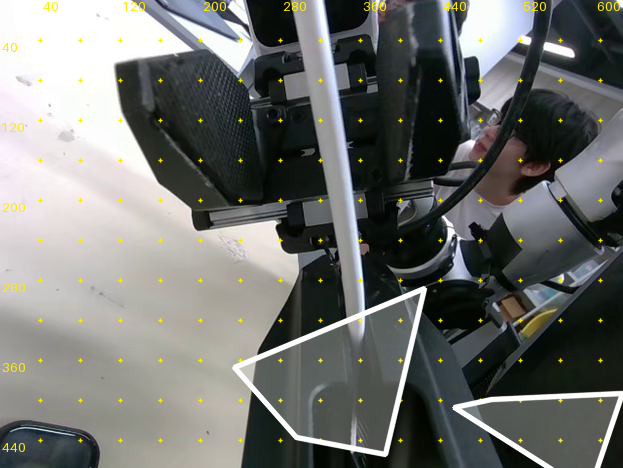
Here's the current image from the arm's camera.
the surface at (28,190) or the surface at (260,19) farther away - the surface at (28,190)
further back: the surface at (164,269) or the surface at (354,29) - the surface at (164,269)
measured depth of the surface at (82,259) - 19.5 centimeters
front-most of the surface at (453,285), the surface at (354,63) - the surface at (354,63)
